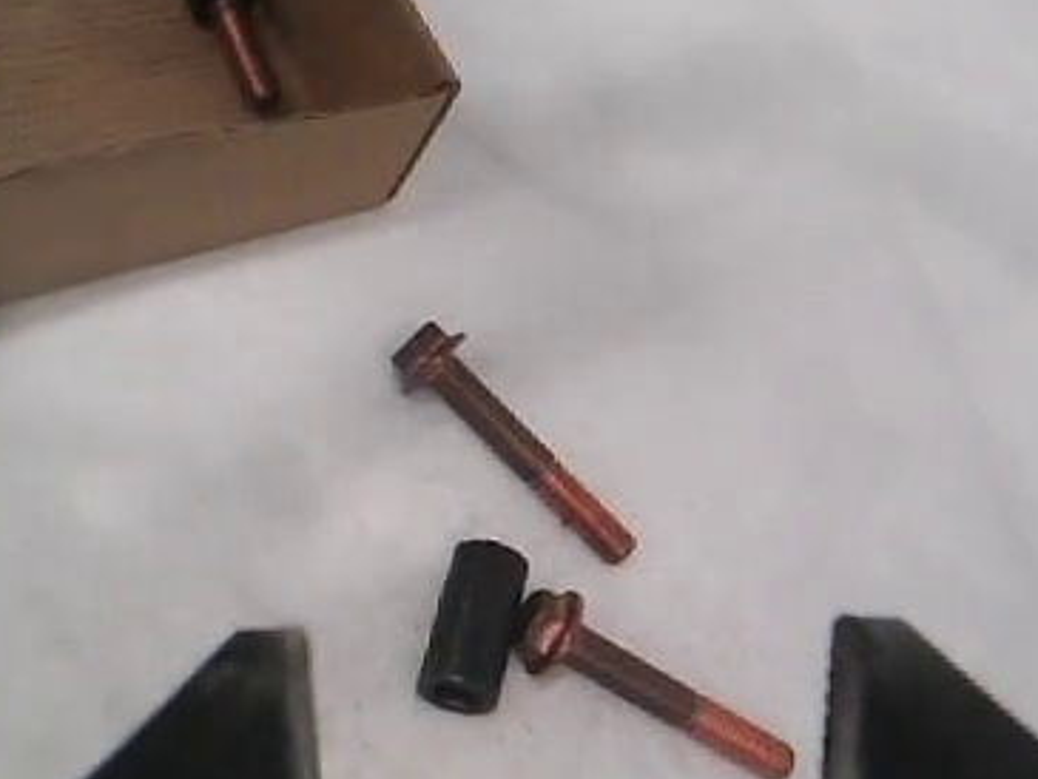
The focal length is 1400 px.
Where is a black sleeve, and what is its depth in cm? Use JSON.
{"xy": [470, 626], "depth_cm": 29.4}
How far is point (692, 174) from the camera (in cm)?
40.9
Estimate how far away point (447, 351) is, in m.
0.326
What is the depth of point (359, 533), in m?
0.310
